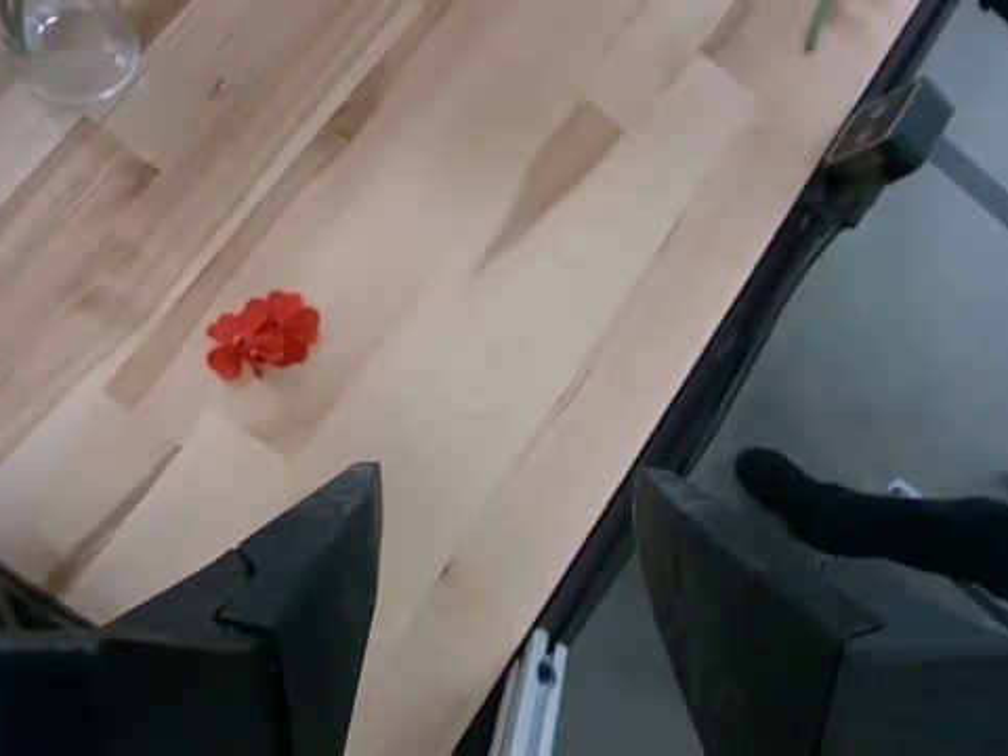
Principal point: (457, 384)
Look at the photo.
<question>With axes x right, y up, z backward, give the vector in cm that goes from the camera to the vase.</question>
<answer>-18.3, 16.3, -31.9</answer>
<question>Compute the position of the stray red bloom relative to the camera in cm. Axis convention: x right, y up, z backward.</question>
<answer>-8.7, 2.1, -31.4</answer>
